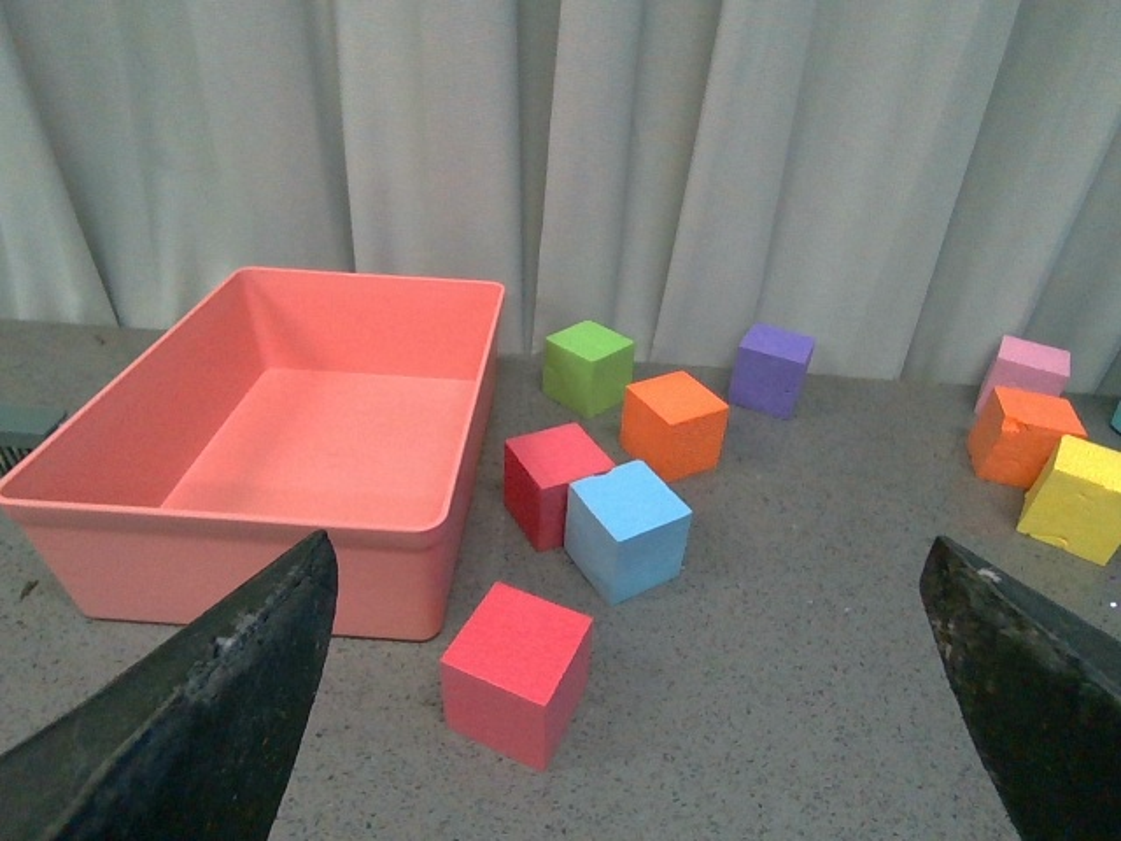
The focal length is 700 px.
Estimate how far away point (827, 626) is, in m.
0.448
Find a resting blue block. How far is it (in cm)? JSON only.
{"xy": [627, 524], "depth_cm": 42.7}
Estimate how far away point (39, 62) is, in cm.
61.4
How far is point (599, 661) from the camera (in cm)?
41.5
